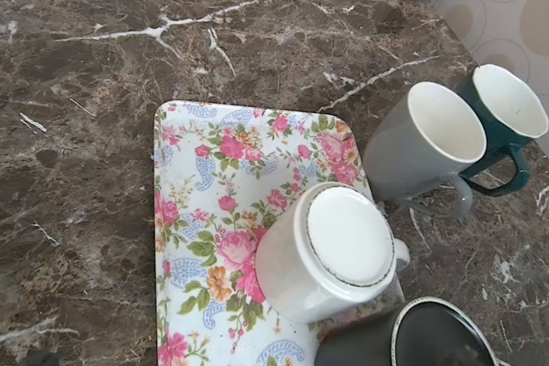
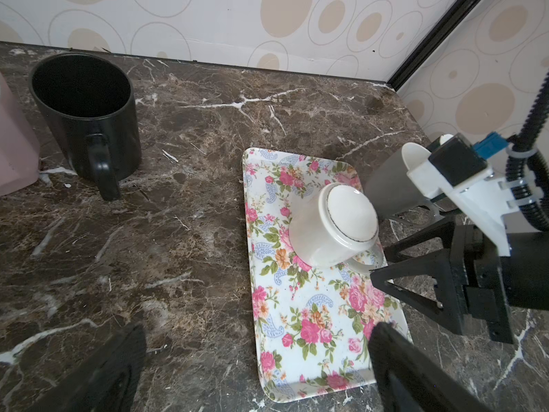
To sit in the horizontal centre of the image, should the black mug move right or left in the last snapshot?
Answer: right
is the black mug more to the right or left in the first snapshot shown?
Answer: right
